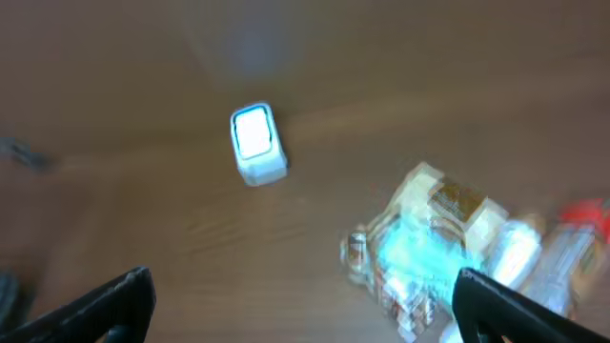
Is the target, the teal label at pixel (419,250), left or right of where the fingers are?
Right
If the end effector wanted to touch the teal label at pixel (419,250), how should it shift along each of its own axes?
6.4 inches right, 8.2 inches down, 10.8 inches forward
